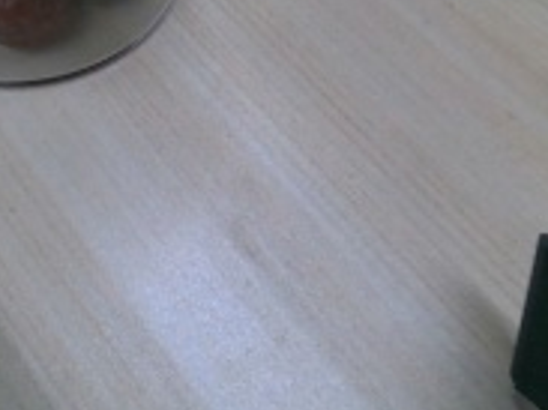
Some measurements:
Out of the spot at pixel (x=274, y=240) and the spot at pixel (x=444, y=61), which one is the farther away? That's the spot at pixel (x=444, y=61).
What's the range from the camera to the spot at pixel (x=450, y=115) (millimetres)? 126 mm, roughly.
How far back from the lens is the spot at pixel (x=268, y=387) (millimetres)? Roughly 97 mm from the viewpoint.
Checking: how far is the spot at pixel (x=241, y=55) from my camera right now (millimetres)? About 125 mm.
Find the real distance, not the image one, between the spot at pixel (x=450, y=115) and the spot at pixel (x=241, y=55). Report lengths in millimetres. The distance is about 39 mm.
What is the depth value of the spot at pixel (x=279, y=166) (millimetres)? 115 mm, roughly.
